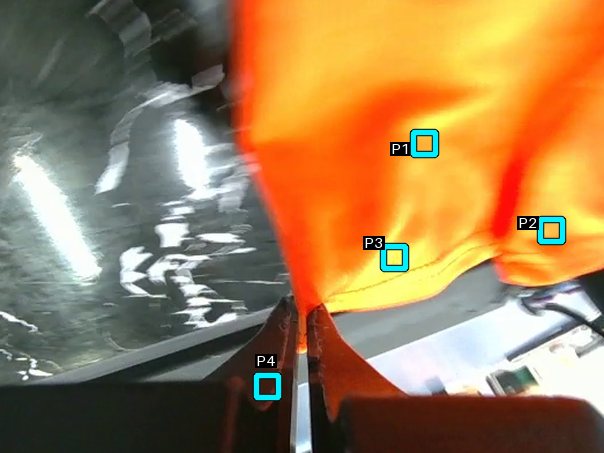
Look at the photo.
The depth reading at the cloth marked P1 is 6 in.
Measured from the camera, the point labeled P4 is 3 in away.
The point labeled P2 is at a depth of 7 in.
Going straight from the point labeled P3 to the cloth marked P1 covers 2 in.
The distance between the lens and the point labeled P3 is 7 in.
